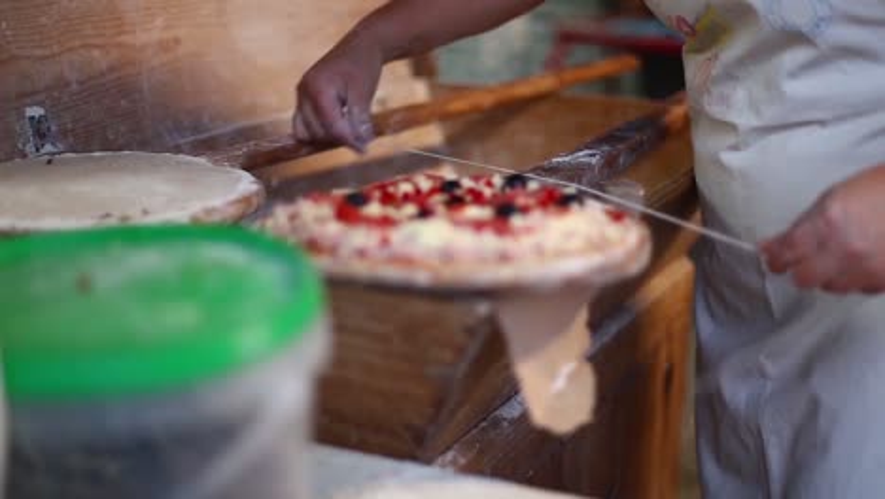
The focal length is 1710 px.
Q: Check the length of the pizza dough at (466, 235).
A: about 0.3 m
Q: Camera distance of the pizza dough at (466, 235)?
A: about 1.3 m
